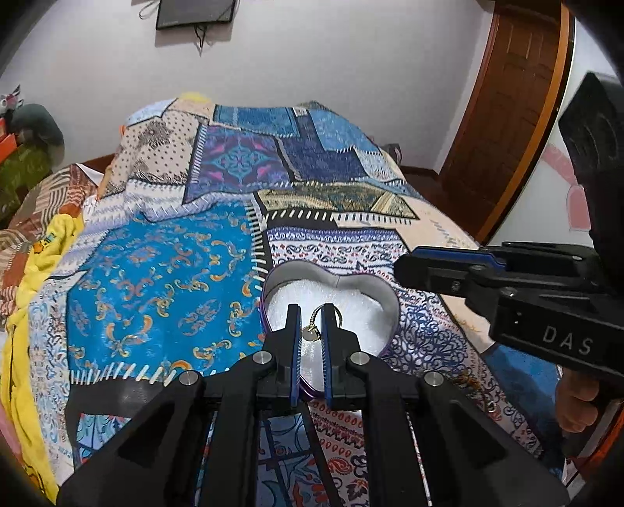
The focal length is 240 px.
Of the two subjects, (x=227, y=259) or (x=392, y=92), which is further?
(x=392, y=92)

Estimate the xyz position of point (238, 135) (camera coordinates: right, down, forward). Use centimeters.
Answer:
(-17.4, -27.0, 49.7)

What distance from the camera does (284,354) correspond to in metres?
0.085

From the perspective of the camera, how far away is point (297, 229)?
247 millimetres

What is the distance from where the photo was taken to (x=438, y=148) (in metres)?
1.836

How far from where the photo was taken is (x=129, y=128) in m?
0.390

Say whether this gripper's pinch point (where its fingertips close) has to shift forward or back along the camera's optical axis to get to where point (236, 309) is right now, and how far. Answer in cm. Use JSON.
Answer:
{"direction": "forward", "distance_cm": 4.6}

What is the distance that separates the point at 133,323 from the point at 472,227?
77.61 inches

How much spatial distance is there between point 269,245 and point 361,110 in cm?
154.3

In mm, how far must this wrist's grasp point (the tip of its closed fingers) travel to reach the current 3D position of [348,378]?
60

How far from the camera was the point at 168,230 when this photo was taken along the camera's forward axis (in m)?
0.258

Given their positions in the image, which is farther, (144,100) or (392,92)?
(392,92)

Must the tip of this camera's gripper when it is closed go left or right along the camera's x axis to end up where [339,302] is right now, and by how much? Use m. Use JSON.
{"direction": "right", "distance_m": 0.020}

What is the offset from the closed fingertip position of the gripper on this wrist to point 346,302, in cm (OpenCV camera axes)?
(2.6, 0.4, 4.6)

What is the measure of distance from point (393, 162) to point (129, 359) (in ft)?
2.474

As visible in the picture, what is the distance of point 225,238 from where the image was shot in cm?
24.7

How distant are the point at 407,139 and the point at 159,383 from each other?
80.42 inches

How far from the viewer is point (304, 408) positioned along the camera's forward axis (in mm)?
139

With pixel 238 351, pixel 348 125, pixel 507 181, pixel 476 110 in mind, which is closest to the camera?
pixel 238 351

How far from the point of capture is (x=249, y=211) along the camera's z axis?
27.9 cm

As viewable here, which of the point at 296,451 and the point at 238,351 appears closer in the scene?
the point at 296,451

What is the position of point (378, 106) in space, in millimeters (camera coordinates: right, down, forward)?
(456, -998, 1396)

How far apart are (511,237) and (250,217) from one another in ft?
4.032

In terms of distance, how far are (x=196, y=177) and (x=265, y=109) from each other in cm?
44.8

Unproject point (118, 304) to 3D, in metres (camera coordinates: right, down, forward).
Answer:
(-0.162, 0.044, 0.148)

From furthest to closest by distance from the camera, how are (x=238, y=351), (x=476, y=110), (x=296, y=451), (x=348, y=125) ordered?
(x=476, y=110)
(x=348, y=125)
(x=238, y=351)
(x=296, y=451)

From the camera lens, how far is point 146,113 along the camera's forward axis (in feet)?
1.345
